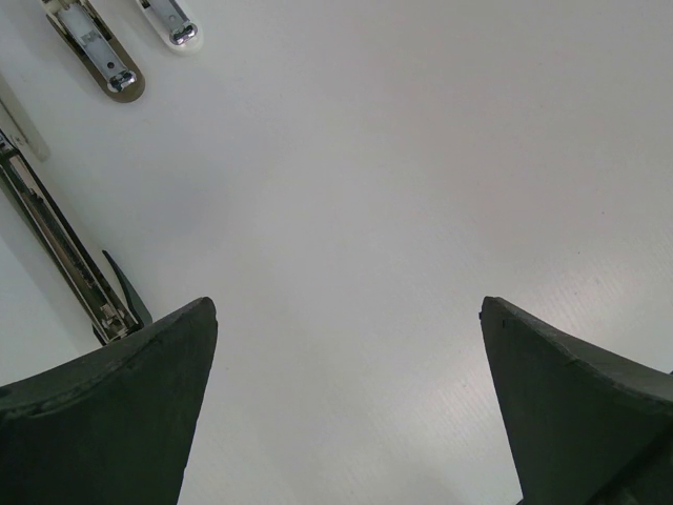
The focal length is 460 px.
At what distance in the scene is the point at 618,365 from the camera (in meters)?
0.09

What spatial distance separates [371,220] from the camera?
32.5 centimetres

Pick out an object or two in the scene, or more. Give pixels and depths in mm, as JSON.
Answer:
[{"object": "opened steel stapler", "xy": [47, 221], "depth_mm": 291}]

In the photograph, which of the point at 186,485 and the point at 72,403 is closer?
the point at 72,403

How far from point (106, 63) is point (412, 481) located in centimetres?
35.0

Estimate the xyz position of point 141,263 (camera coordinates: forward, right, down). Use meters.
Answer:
(0.309, -0.130, 0.007)

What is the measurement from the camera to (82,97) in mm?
311

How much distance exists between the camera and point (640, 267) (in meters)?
0.34

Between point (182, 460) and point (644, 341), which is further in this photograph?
point (644, 341)

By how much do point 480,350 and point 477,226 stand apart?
0.09 m

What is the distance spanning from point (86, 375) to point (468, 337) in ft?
0.93

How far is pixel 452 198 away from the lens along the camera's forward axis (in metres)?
0.33

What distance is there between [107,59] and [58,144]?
65 mm

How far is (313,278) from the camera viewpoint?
31.9 centimetres

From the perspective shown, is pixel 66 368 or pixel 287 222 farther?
pixel 287 222

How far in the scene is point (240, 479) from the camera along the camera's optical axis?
30.7cm

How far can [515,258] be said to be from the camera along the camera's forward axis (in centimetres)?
33.3

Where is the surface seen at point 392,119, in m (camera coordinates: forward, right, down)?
(0.330, 0.041, -0.097)
